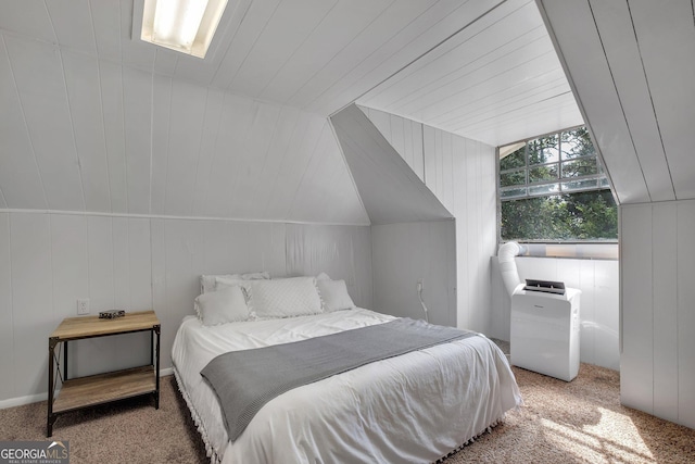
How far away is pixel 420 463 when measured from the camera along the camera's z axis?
1681mm

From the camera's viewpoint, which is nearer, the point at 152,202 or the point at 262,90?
the point at 262,90

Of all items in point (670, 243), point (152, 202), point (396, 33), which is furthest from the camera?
point (152, 202)

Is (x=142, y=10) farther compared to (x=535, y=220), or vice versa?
(x=535, y=220)

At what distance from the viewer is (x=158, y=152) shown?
8.24 feet

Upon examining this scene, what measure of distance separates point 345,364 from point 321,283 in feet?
5.39

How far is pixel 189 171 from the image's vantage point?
275 centimetres

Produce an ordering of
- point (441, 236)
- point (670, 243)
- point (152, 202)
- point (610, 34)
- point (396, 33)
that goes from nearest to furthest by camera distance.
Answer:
point (610, 34) → point (396, 33) → point (670, 243) → point (152, 202) → point (441, 236)

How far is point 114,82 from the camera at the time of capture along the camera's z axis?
2.04m

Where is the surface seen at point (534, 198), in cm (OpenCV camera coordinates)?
(198, -36, 351)

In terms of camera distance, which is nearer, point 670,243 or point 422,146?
point 670,243

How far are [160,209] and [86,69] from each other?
1.25 meters

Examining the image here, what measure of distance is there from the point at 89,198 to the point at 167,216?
58 centimetres

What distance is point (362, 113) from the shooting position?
8.67ft

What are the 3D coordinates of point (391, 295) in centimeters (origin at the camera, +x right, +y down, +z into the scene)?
(54, 78, 410)

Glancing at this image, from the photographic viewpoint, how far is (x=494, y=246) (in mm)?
3781

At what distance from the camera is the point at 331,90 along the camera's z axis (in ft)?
7.76

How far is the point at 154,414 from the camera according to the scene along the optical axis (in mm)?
2285

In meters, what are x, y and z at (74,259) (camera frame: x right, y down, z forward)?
(-2.16, 0.21, 2.62)

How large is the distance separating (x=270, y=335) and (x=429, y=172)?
1987 millimetres

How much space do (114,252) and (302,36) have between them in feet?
7.66

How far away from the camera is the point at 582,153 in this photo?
10.3 feet

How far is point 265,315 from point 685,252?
9.80ft
